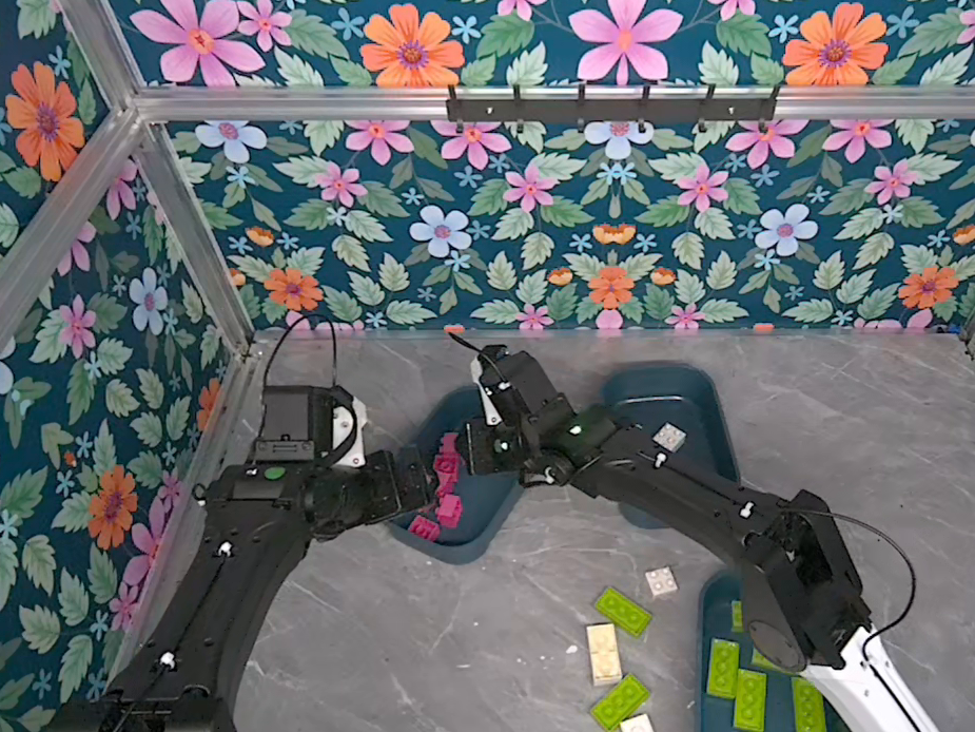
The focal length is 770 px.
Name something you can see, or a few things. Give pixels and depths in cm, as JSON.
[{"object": "green long brick", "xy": [629, 693], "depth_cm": 87.0}, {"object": "green long brick", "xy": [725, 667], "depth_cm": 88.4}, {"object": "green long brick", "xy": [751, 695], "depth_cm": 86.1}, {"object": "black bracket on rail", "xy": [582, 112], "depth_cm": 93.3}, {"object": "white small brick", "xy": [661, 582], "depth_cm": 95.0}]
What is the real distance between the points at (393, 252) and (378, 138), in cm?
18.7
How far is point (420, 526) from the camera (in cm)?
98.0
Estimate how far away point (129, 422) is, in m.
0.984
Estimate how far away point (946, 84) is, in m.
0.941
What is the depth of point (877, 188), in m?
1.065
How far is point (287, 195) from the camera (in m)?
1.055
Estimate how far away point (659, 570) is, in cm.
95.8
